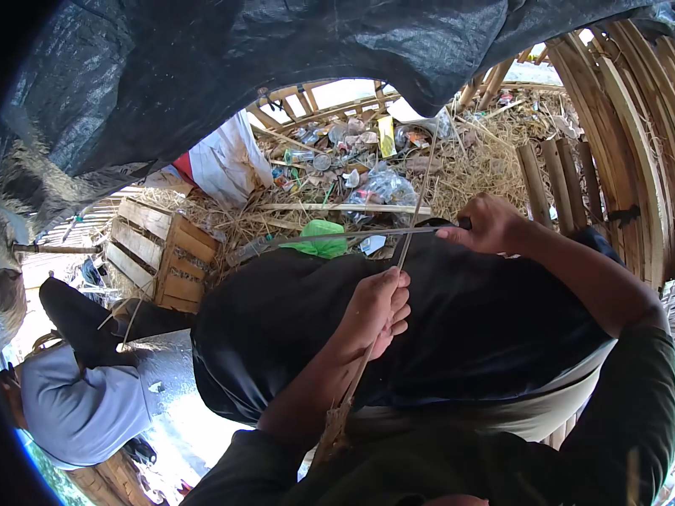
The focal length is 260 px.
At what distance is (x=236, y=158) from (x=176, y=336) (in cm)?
63.3

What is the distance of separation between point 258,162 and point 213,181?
0.592 feet

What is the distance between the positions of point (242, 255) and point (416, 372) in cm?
86.7

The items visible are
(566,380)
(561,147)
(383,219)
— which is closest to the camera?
(566,380)

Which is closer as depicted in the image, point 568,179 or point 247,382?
point 247,382

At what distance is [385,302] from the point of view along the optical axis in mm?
295

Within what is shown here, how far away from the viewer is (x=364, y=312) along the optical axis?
0.290m

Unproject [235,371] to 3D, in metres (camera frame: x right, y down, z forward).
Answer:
(-0.164, 0.181, 0.351)

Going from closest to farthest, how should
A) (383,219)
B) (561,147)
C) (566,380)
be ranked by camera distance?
(566,380), (561,147), (383,219)

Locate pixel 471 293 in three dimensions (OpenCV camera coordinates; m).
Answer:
(0.205, 0.064, 0.359)

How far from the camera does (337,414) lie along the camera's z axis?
0.237 metres

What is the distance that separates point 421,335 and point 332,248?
2.122 ft

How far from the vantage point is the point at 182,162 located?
64.2cm

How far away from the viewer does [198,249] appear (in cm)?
99.0

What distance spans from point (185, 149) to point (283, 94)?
346 millimetres

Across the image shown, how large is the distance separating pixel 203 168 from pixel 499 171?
111.2 centimetres

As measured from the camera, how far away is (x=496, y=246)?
318 mm

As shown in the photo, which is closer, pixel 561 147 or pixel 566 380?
pixel 566 380

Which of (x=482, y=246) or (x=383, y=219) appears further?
(x=383, y=219)

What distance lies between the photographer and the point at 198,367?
1.291 ft

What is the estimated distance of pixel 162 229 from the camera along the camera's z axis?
2.727 feet

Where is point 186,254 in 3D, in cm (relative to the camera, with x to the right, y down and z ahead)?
(-76.3, 1.0, 114.1)

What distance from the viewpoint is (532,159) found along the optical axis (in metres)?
0.441
